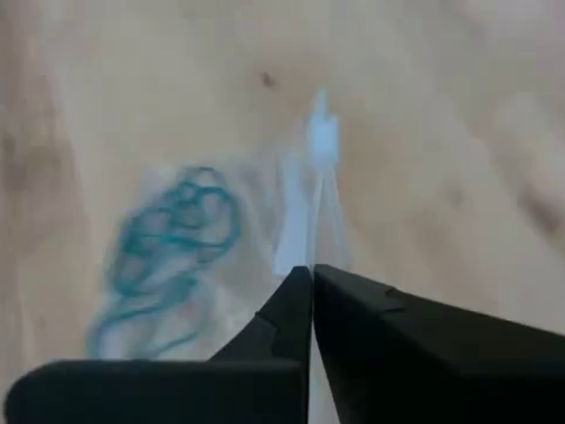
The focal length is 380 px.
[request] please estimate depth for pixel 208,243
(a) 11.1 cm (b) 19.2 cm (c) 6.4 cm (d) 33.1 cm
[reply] (b) 19.2 cm
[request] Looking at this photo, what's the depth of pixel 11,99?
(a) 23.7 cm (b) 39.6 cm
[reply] (a) 23.7 cm
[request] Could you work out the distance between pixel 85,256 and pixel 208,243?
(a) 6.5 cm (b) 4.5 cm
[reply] (a) 6.5 cm
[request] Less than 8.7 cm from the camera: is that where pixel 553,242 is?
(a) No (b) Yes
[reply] (a) No
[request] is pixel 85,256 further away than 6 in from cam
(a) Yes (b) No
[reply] (a) Yes
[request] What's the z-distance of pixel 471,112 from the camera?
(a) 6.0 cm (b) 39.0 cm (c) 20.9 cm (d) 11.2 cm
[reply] (c) 20.9 cm
